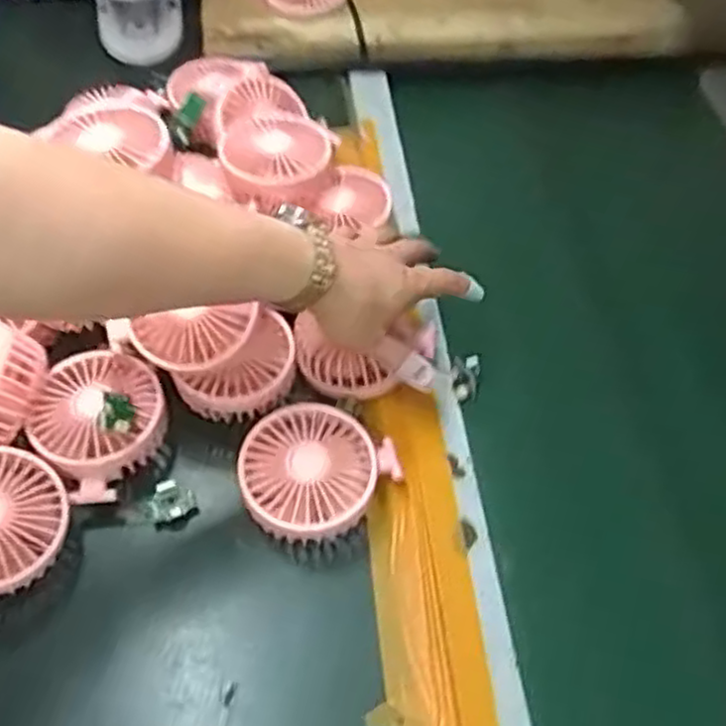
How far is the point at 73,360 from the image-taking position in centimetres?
50.2

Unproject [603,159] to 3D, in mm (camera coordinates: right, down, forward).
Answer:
(259, -220, 786)

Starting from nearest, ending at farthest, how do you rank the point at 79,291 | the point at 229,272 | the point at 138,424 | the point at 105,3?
the point at 79,291, the point at 229,272, the point at 138,424, the point at 105,3

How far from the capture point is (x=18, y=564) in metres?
0.424

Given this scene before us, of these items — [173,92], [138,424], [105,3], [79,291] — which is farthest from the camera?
[105,3]

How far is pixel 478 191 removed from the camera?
832 mm

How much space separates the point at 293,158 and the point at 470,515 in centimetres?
29.8

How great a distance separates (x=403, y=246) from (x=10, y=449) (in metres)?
0.294

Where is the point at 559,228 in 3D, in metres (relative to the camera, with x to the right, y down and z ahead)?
(0.223, -0.152, 0.825)

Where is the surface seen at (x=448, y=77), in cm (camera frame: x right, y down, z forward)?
(9.2, -30.5, 77.9)

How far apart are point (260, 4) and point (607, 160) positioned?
0.402 meters

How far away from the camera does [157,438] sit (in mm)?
510

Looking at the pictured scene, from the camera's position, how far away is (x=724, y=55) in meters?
0.785

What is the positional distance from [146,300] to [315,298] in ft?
0.337

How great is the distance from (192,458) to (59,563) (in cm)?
11.0

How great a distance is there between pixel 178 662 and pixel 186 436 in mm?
153

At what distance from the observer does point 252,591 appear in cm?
50.4

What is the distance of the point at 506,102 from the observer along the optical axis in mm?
791

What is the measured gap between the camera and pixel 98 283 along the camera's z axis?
321 mm

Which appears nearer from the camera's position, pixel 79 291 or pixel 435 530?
pixel 79 291

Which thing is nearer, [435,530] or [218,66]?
[435,530]

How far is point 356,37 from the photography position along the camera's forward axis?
2.454ft
